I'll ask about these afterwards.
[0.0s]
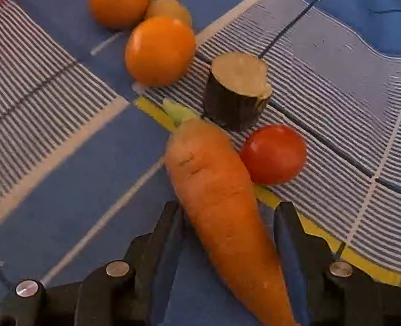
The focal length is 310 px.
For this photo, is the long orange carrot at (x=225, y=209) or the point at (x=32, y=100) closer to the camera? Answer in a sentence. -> The long orange carrot at (x=225, y=209) is closer to the camera.
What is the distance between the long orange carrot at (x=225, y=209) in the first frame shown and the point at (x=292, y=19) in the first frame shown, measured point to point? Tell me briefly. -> Just about 6.0 inches.
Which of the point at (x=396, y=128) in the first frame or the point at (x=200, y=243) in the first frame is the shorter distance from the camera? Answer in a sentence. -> I'd say the point at (x=200, y=243) in the first frame.
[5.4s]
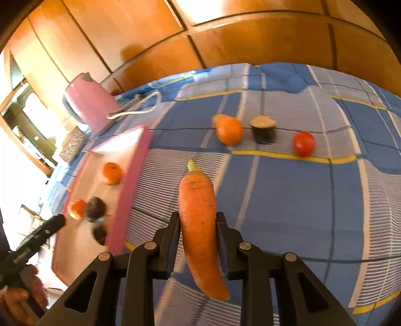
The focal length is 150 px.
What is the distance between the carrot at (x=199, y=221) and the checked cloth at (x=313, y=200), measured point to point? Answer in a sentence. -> It's about 4.3 inches.
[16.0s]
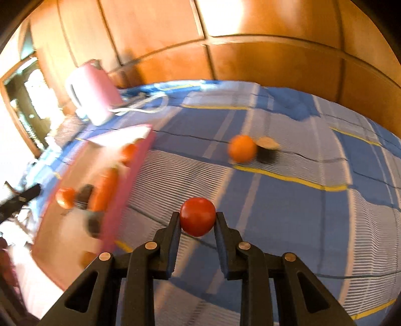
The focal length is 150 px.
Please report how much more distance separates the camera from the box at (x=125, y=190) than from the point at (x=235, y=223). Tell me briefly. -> 1.4 inches, approximately.
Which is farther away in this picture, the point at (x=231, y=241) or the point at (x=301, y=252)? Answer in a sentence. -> My answer is the point at (x=301, y=252).
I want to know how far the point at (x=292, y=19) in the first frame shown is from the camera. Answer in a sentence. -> The camera is 7.5 inches from the point at (x=292, y=19) in the first frame shown.
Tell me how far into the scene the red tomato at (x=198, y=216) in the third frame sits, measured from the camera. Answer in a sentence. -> I'd say 4.2 inches.
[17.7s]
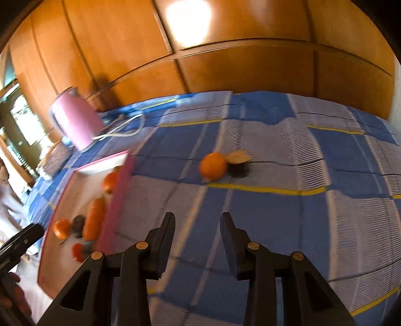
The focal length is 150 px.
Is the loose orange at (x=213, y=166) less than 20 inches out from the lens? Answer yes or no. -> yes
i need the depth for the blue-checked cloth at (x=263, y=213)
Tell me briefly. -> 6.4 inches from the camera.
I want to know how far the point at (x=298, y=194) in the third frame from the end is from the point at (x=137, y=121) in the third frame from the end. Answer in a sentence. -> I'd say 15.4 inches.
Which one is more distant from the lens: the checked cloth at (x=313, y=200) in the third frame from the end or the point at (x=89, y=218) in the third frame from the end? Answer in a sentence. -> The point at (x=89, y=218) in the third frame from the end is deeper.
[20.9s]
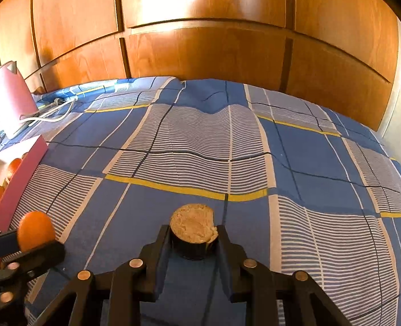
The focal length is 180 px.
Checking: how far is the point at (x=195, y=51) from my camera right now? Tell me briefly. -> Maybe 13.5 inches.
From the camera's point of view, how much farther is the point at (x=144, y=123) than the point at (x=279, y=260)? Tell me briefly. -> By about 5.8 inches.
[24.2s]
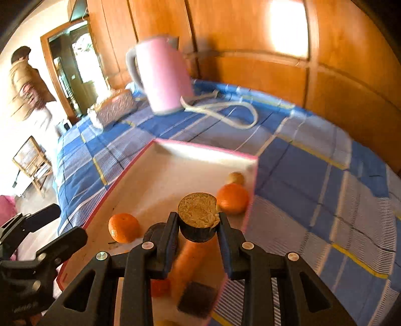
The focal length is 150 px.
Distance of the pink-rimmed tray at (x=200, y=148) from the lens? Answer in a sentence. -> The camera is 9.5 inches from the pink-rimmed tray at (x=200, y=148).
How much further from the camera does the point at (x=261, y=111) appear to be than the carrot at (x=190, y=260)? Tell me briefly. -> Approximately 8.4 inches.
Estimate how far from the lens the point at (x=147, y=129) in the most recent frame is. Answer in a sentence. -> It's 14.9 inches away.
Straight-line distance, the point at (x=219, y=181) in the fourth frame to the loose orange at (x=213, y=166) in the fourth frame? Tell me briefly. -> Somewhere around 1.0 inches.
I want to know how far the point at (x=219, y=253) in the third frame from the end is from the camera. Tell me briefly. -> About 5.7 inches from the camera.
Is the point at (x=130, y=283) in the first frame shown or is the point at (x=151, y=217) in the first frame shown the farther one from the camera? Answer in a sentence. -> The point at (x=151, y=217) in the first frame shown is more distant.
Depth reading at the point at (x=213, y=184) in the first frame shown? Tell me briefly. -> Approximately 4.4 inches.
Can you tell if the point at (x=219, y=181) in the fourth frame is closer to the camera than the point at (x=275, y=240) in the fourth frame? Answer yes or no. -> no
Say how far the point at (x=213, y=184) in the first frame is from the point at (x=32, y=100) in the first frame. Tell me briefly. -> Best guess: 4.2 inches.
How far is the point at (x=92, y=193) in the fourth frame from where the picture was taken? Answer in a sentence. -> I'd say 10.3 inches.
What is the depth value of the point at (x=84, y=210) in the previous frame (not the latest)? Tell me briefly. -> Close to 5.2 inches.
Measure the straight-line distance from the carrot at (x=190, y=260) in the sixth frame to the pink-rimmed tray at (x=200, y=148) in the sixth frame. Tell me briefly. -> roughly 6.5 inches
